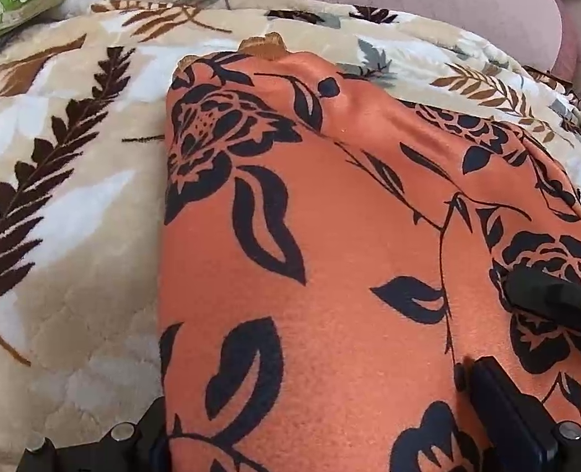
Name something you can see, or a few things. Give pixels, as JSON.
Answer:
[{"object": "beige leaf-print blanket", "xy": [40, 198]}]

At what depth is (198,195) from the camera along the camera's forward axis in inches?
4.35

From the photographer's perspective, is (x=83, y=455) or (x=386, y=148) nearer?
(x=83, y=455)

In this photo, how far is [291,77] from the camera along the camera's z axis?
0.527ft

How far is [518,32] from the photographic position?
0.359 metres

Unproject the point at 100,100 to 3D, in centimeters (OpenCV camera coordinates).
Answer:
(-13.1, -9.3, 19.1)

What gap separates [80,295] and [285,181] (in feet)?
0.340

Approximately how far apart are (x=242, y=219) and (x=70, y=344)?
95 millimetres

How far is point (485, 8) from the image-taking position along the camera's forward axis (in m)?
0.342

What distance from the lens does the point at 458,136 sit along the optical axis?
0.168 meters

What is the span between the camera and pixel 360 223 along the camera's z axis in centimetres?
10.1

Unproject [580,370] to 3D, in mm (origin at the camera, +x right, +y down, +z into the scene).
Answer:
(122, 56, 97)

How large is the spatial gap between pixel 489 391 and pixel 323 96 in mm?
148

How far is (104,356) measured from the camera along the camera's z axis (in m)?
0.118

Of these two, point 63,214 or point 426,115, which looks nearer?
point 63,214

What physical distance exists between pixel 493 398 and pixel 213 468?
0.076m

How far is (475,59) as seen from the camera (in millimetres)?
365

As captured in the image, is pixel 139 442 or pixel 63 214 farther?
pixel 63 214
